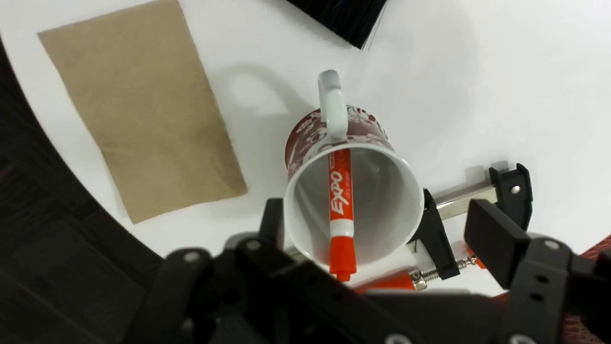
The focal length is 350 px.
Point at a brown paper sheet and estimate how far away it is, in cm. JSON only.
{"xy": [124, 54], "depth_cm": 26.2}
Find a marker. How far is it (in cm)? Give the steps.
Position in the image: (342, 262)
Opposite edges: (329, 215), (353, 215)
Size in the image = 353 − 329 = 24 px
Actual size ≈ 1.6 cm
Distance from the camera = focal length × actual size / size in the image = 350 × 1.6 / 24 = 23.3 cm
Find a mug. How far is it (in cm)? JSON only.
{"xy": [338, 127], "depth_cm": 20.8}
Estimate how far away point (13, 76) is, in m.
0.963
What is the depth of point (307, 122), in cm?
28.2
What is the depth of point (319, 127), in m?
0.254
